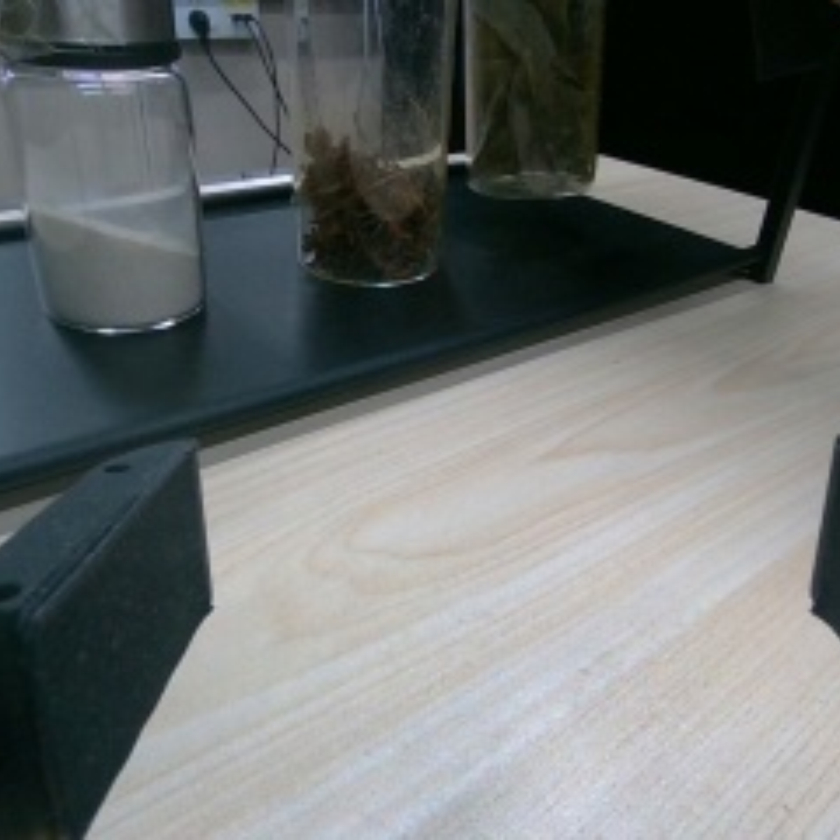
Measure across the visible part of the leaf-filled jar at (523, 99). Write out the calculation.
Physical span ~ 6.2 cm
Opposite edges: (467, 99), (600, 99)
Span in pixels = 600 - 467 = 133 px
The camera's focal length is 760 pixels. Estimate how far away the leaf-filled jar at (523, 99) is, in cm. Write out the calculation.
Distance from the camera = focal length * physical span / span in pixels = 760 * 6.2 / 133 = 35.4 cm
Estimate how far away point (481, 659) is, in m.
0.165
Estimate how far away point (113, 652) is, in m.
0.074
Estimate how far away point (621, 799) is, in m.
0.139
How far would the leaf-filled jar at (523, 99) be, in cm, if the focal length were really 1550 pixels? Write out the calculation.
Distance from the camera = focal length * physical span / span in pixels = 1550 * 6.2 / 133 = 72.3 cm
